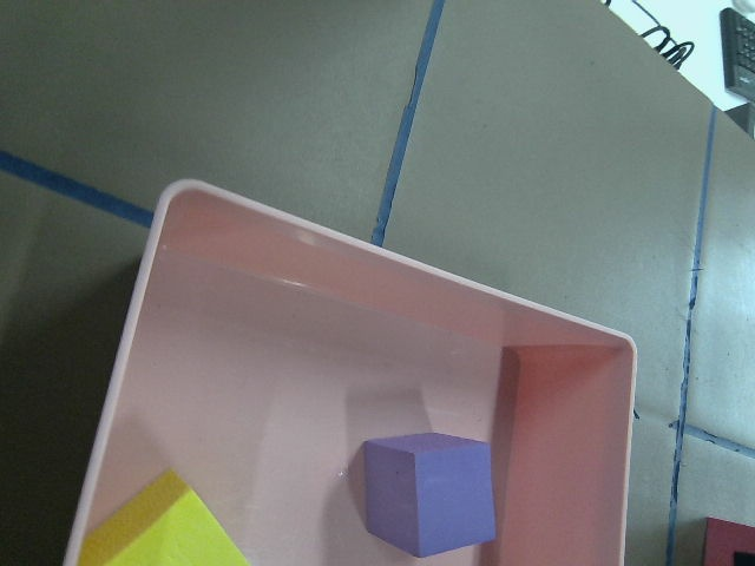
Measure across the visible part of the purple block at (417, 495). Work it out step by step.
Physical span ≈ 8.7 cm
Edges: (362, 498), (491, 491)
Span in the image = √((491 - 362)² + (498 - 491)²) = 129 px
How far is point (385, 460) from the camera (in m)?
0.353
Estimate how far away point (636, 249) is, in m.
0.562
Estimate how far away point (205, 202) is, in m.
0.249
